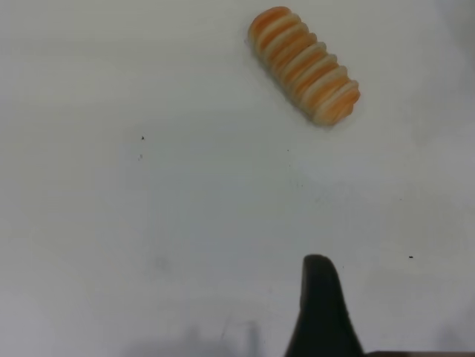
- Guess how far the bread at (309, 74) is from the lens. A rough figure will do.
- Around 47 centimeters.
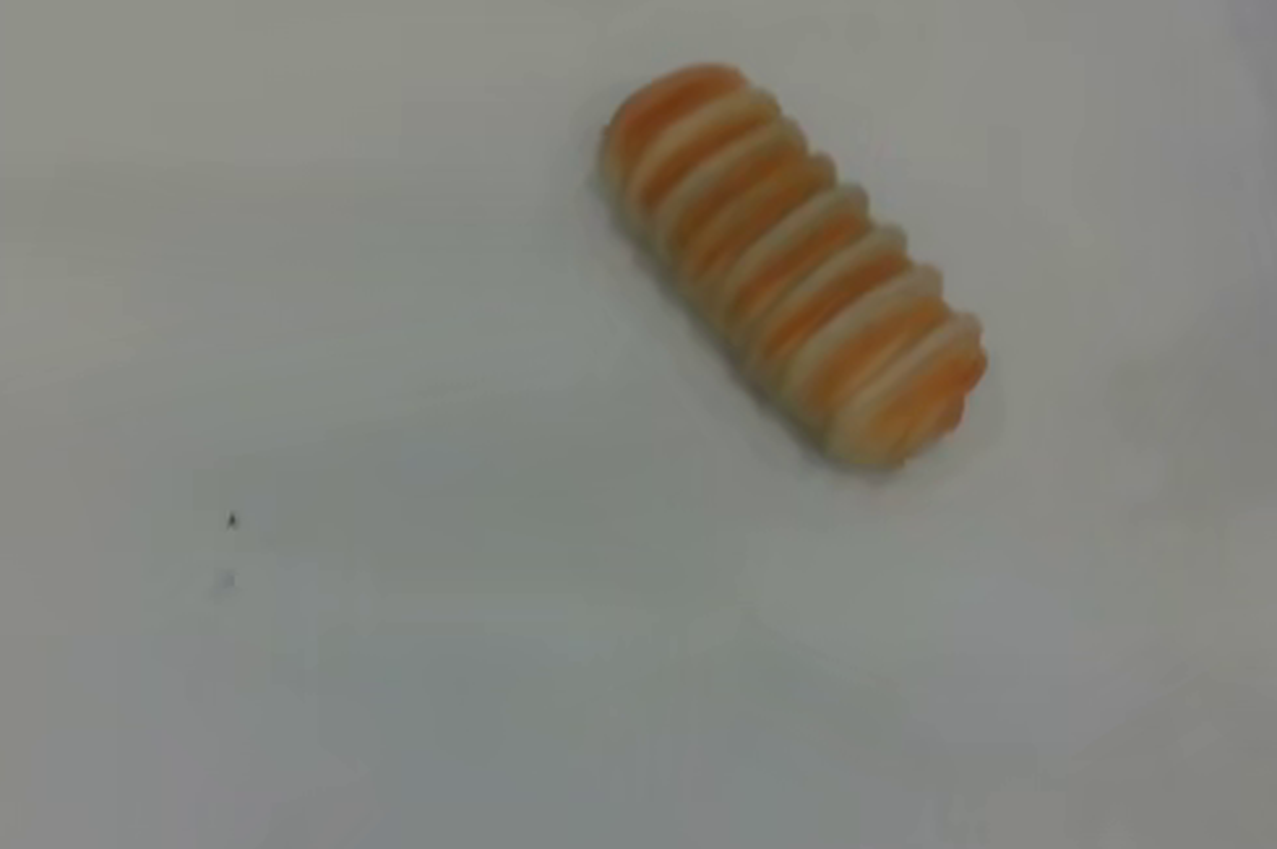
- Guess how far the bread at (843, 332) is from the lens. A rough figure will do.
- Around 47 centimeters.
